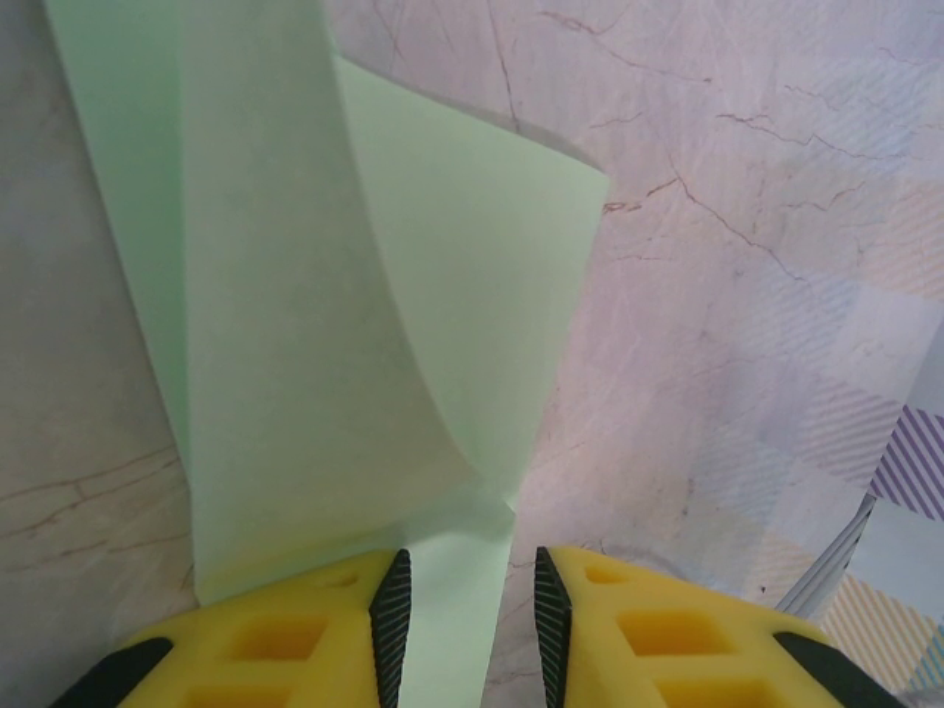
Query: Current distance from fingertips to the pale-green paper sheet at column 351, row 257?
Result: Approximately 0.054 m
